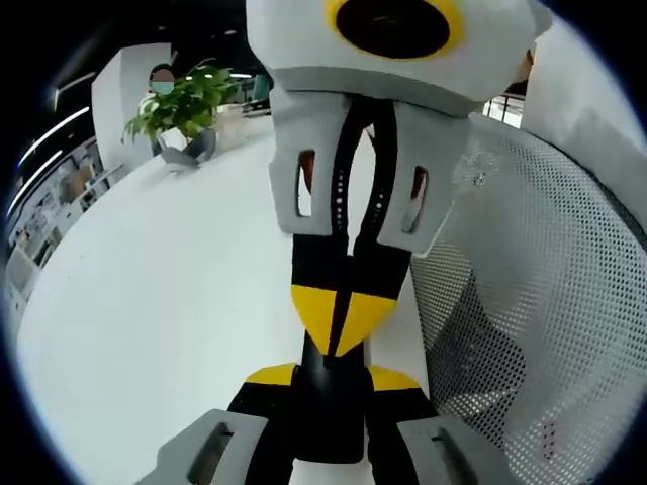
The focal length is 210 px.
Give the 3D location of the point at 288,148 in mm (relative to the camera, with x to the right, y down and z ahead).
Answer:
(-19, -46, 78)

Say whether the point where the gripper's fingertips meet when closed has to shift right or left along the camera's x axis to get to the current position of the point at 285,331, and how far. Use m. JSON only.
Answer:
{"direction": "left", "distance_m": 0.034}

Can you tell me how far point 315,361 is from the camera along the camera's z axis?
4.53 inches

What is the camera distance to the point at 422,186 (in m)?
0.082

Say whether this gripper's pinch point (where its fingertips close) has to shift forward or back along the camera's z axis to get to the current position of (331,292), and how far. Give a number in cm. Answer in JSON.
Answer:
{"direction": "back", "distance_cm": 2.3}

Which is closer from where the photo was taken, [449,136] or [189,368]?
[449,136]

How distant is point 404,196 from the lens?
0.269 feet

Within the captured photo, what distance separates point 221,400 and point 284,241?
163mm

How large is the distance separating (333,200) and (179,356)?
0.542 feet

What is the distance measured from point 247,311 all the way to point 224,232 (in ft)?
0.396

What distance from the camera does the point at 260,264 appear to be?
19.8cm

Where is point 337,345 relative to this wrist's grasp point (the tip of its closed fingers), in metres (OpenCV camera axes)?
(0.004, -0.002, -0.010)

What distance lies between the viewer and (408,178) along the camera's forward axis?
7.8 centimetres

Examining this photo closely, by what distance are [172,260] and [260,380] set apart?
20.4 cm

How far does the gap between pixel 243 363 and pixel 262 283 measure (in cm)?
7.4

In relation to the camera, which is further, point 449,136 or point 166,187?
point 166,187

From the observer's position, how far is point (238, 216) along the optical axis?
0.843ft

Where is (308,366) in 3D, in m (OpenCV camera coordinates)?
(-0.015, 0.062, 0.113)

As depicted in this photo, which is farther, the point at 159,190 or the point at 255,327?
the point at 159,190

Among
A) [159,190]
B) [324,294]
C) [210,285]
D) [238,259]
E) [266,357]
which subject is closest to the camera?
[324,294]

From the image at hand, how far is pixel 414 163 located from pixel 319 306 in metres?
0.079

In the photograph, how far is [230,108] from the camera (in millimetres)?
448

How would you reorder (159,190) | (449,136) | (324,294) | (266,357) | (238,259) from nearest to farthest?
(449,136)
(324,294)
(266,357)
(238,259)
(159,190)

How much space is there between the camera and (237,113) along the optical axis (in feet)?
1.556

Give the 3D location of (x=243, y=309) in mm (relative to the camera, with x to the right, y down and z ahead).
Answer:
(-75, 42, 162)

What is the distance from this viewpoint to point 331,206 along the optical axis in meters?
0.088

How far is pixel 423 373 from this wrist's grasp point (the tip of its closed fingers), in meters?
0.072
